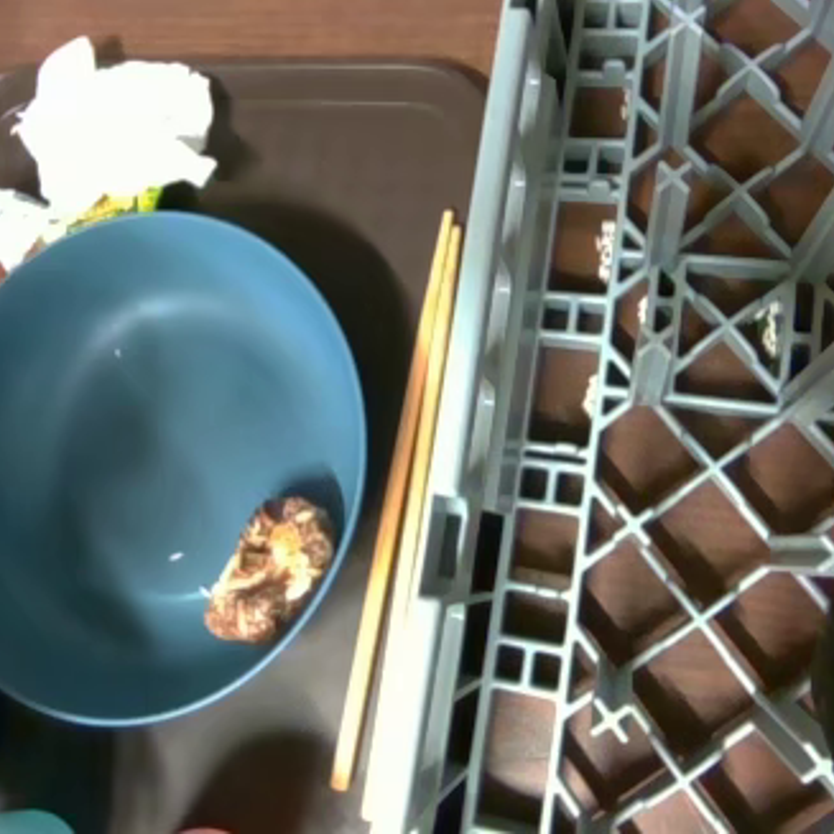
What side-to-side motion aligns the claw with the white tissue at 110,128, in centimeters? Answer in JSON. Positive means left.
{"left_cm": 13.8}
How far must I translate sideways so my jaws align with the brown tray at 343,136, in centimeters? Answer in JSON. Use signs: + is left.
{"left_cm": 2.7}
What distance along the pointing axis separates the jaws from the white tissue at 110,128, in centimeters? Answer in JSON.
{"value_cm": 33.2}
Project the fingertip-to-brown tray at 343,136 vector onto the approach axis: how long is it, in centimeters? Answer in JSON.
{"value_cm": 32.3}
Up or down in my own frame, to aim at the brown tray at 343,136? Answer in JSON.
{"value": "up"}
